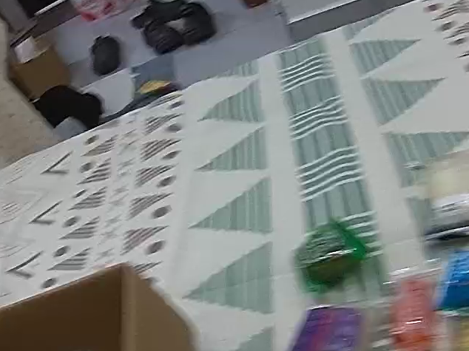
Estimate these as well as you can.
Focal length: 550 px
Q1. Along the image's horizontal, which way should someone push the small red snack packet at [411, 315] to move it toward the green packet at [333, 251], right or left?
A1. left

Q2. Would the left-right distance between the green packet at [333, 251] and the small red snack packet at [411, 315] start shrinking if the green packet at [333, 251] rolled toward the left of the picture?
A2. no

